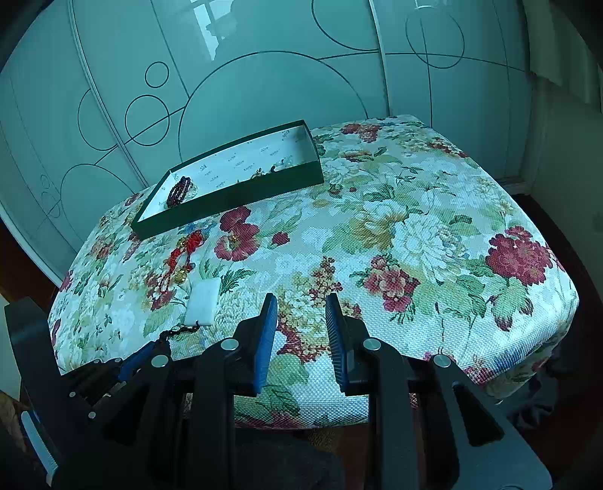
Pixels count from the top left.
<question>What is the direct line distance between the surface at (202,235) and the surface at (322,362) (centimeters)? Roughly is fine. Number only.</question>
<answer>23</answer>
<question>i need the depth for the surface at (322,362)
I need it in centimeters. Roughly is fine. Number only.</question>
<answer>15</answer>
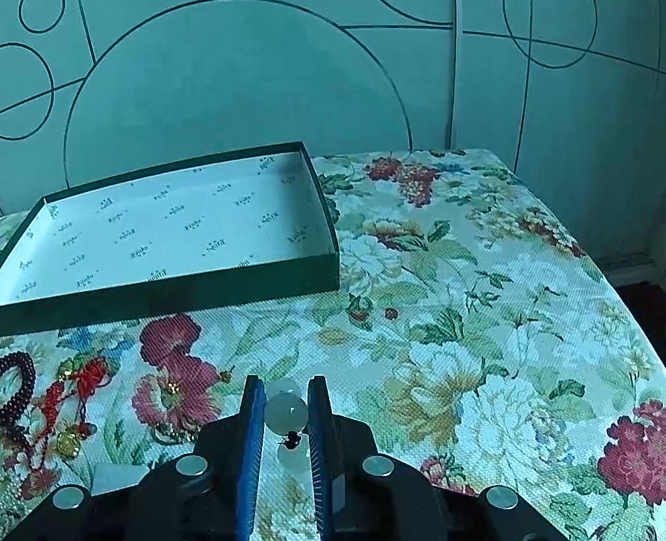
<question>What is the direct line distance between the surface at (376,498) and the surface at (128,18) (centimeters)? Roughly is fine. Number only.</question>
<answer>53</answer>
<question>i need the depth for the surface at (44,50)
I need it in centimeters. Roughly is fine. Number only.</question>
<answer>36</answer>
